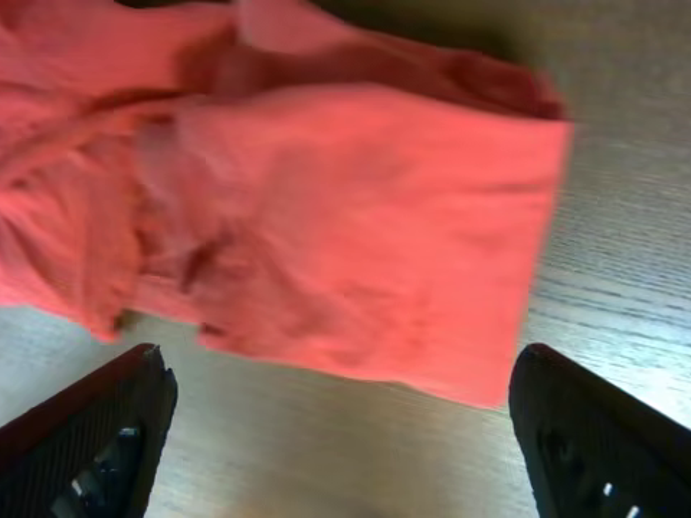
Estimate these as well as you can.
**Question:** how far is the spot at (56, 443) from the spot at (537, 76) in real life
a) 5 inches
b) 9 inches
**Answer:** b) 9 inches

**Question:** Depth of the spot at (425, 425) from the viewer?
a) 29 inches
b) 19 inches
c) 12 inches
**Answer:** c) 12 inches

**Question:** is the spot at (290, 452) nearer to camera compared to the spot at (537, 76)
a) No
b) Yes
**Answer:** a) No

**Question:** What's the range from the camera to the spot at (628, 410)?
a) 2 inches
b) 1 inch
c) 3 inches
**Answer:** c) 3 inches

